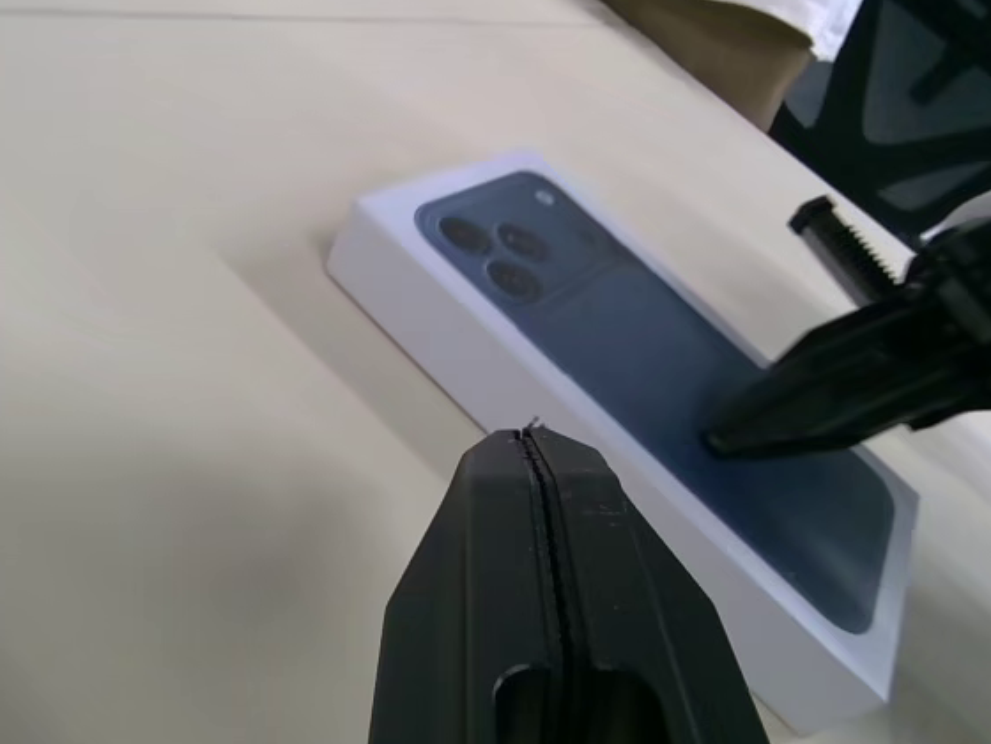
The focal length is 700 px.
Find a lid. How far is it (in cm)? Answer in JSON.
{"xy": [600, 316], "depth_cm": 19.3}
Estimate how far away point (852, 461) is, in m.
0.21
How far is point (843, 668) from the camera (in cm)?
15.1
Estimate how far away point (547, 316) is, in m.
0.18
